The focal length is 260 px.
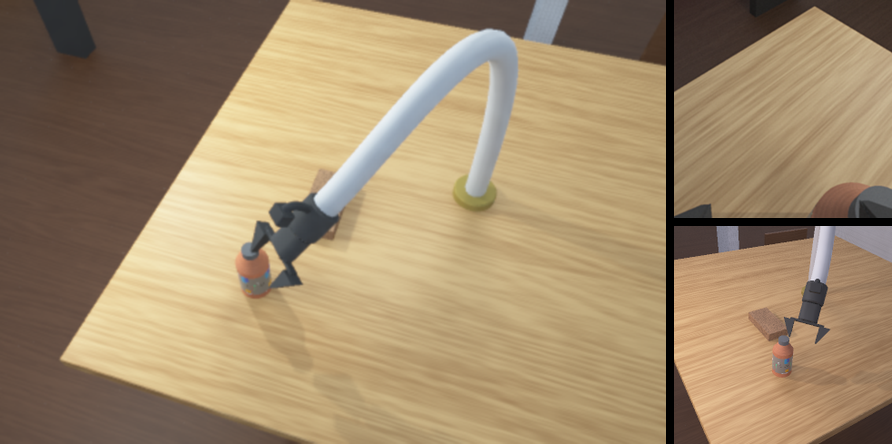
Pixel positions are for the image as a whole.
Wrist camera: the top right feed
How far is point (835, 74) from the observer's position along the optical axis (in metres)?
0.352

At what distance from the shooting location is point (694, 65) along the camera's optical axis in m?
1.326

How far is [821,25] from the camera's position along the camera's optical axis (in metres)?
0.408

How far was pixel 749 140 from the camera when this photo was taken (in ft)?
0.937

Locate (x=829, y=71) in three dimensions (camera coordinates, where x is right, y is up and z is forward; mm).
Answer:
(62, 51, 355)

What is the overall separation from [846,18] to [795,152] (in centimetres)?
155.2

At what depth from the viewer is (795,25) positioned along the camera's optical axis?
0.403 m

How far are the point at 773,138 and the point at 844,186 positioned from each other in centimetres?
12.8

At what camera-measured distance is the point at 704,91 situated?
0.317 metres

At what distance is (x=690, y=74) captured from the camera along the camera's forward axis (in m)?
1.290

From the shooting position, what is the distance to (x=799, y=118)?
0.307 m

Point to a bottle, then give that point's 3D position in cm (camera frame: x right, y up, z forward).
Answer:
(845, 214), at (3.4, -5.9, 14.9)

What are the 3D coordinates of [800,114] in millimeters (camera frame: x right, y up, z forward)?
(20, -6, 311)
